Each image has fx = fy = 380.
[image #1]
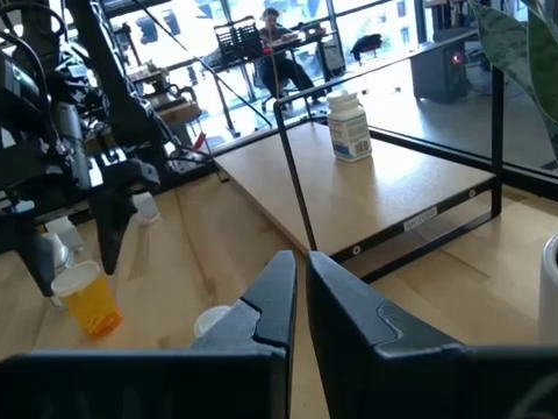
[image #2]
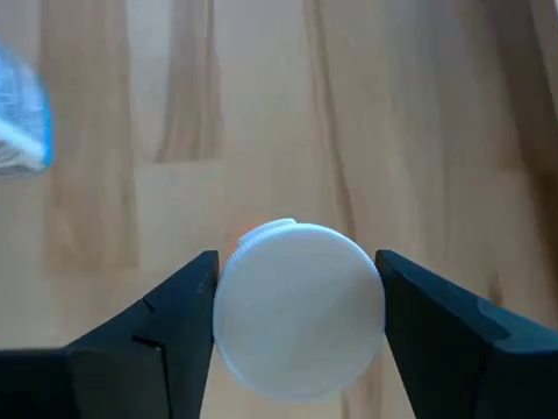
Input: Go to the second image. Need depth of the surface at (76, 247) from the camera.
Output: 0.162m
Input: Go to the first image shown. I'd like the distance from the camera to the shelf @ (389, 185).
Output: 0.382m
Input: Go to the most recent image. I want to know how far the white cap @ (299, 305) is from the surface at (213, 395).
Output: 0.097m
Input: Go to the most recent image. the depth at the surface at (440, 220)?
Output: 0.183m
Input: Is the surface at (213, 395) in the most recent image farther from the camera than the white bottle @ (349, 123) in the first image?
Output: no
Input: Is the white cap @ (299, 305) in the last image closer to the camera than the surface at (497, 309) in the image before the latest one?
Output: yes
